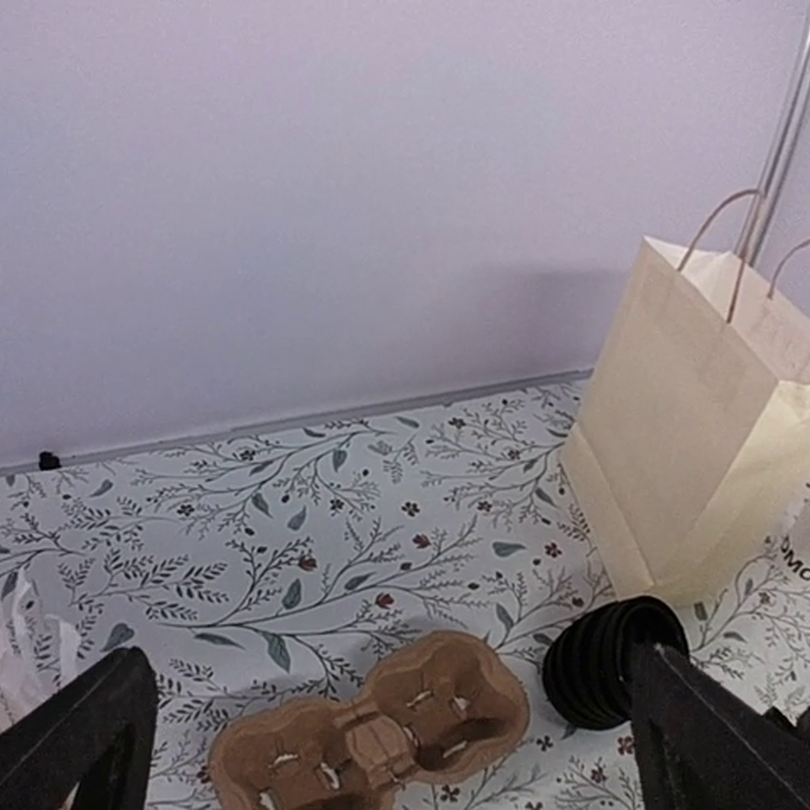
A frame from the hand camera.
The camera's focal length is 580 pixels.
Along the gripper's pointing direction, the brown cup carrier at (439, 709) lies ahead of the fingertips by 7.2 in.
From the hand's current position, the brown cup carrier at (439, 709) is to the right.
